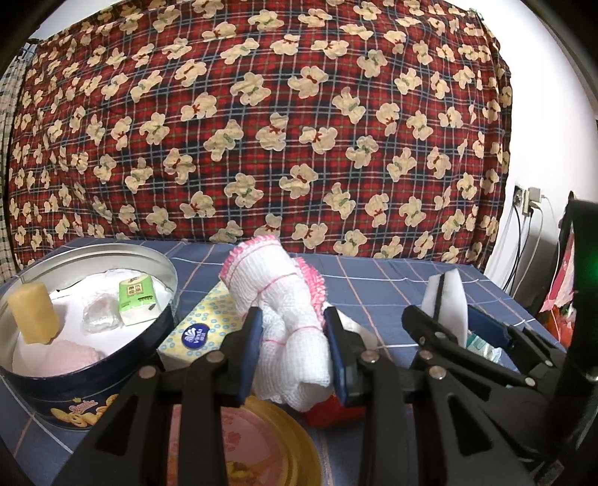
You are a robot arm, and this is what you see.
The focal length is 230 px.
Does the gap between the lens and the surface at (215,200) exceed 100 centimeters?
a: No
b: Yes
a: No
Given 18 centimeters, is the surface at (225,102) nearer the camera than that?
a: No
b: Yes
a: No
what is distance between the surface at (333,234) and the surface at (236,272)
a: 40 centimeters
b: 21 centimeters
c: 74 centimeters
a: 40 centimeters
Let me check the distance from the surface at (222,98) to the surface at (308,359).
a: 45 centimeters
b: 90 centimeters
a: 45 centimeters
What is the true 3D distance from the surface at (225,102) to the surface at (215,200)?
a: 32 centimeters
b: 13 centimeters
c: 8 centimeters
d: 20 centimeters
d: 20 centimeters
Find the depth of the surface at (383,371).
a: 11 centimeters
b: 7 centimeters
b: 7 centimeters
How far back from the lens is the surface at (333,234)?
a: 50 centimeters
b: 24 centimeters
a: 50 centimeters
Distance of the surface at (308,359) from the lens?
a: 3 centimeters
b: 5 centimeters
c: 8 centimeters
c: 8 centimeters
